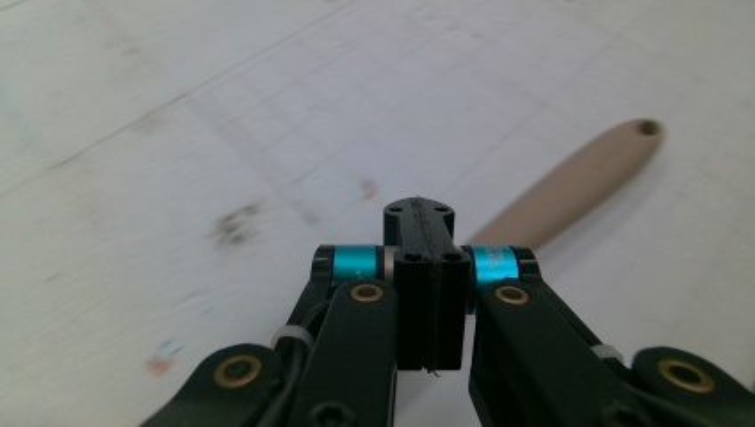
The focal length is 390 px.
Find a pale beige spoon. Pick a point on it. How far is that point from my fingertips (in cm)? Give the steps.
Where the fingertips would meet: at (412, 235), depth ≈ 11.2 cm
Pale beige spoon: at (611, 157), depth ≈ 17.4 cm
Ahead = object depth − fingertip depth = 17.4 − 11.2 = 6.2 cm
Right of the fingertips ≈ 9.6 cm
Down from the fingertips ≈ -3.2 cm
Straight-line distance = √(ahead² + right² + down²) = √(6.2² + 9.6² + (-3.2)²) = 11.9 cm
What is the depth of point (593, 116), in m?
0.191
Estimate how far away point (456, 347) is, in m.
0.075
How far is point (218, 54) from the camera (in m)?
0.203
